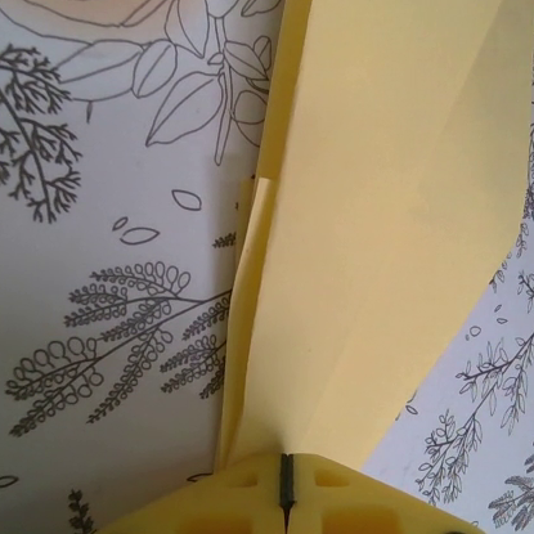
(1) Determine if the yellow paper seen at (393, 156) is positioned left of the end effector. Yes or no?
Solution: no
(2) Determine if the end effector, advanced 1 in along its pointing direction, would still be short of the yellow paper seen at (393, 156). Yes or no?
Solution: yes
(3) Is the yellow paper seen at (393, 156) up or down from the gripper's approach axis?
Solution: up
